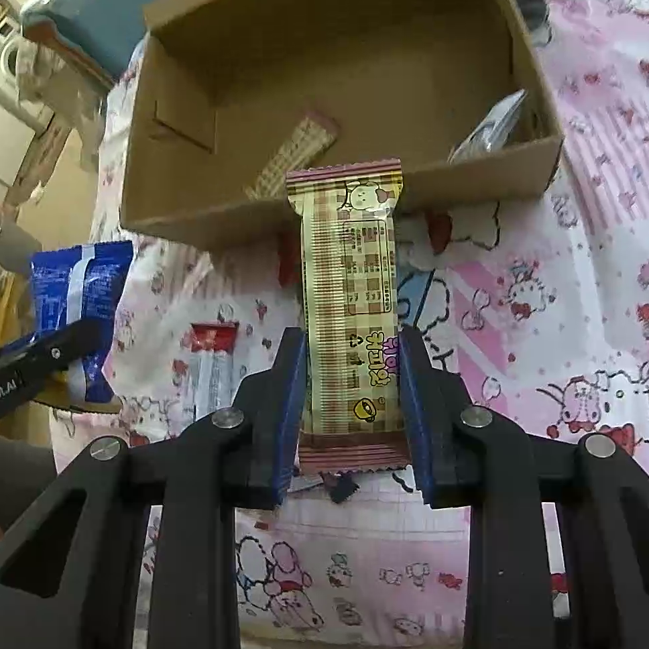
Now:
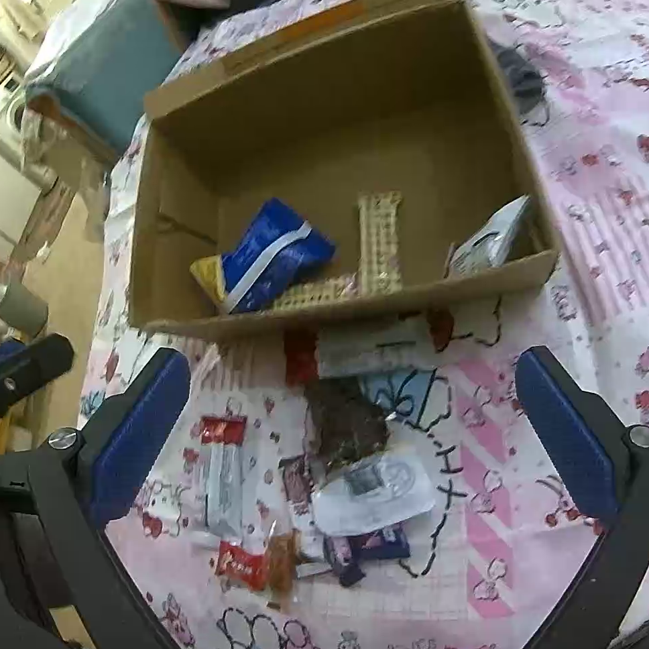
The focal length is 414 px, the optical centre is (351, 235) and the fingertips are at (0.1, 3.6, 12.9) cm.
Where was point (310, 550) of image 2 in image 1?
[301, 462]
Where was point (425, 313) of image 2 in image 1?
[423, 215]
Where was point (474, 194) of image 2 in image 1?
[474, 101]
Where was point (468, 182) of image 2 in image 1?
[469, 90]
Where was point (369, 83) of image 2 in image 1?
out of view
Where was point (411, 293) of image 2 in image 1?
[416, 178]
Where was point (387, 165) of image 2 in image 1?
[388, 76]
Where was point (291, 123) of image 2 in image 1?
[293, 33]
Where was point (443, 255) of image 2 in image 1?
[442, 159]
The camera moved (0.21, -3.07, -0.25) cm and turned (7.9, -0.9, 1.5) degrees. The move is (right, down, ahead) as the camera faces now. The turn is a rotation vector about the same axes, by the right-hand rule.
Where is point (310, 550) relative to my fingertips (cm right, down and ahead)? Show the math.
In image 1: (301, 462)
Lens distortion: too large to triangulate
Estimated depth ≈ 19.8 cm
Right of the camera ≈ -2.5 cm
Down from the camera ≈ 19.3 cm
From the fingertips = (right, down, depth) - fingertips = (-2.5, 19.3, 19.8) - (0.1, 3.6, 12.9) = (-2.6, 15.7, 6.9) cm
Would closing now pinch that exact spot? no
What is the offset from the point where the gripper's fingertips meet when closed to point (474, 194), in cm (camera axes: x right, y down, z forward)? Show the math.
In image 1: (474, 101)
Lens distortion: too large to triangulate
Estimated depth ≈ 30.3 cm
Right of the camera ≈ 9.3 cm
Down from the camera ≈ -3.1 cm
From the fingertips = (right, down, depth) - fingertips = (9.3, -3.1, 30.3) - (0.1, 3.6, 12.9) = (9.2, -6.7, 17.4) cm
Would closing now pinch that exact spot? no
